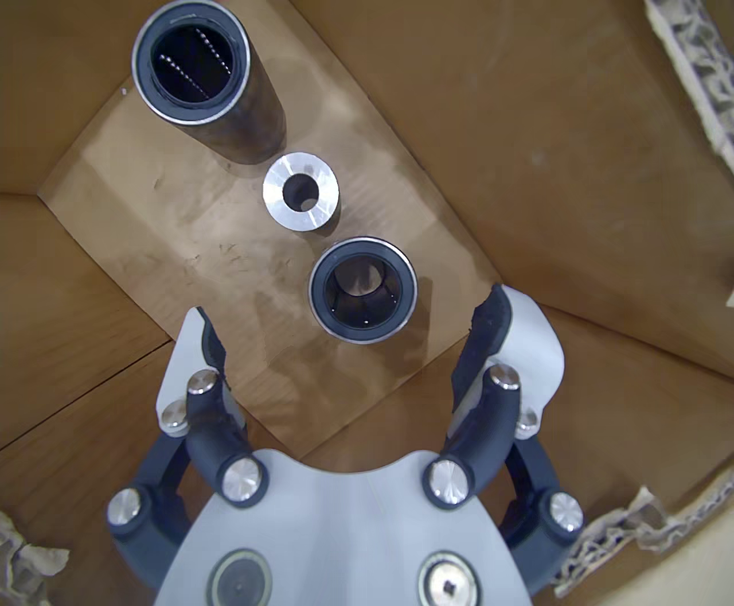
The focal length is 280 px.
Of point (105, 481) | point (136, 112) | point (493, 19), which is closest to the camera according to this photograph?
point (493, 19)

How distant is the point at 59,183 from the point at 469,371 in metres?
0.279

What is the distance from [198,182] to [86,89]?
0.268ft

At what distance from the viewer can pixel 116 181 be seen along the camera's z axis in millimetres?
178

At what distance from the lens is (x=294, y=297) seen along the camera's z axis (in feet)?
0.645

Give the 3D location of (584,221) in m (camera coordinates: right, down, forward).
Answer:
(0.080, -0.024, 0.091)

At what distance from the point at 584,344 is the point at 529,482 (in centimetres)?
9.3

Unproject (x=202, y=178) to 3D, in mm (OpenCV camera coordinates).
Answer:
(-102, -75, 180)

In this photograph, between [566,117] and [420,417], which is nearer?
[566,117]

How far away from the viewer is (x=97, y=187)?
17.9cm

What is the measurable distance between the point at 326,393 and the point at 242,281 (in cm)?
10.7

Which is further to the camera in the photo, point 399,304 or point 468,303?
point 468,303

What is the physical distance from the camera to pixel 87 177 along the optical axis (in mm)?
177

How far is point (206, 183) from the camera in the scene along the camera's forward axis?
18.0 cm

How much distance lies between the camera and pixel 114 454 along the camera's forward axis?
125 millimetres

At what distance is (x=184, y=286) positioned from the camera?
7.62 inches

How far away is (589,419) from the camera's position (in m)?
0.104
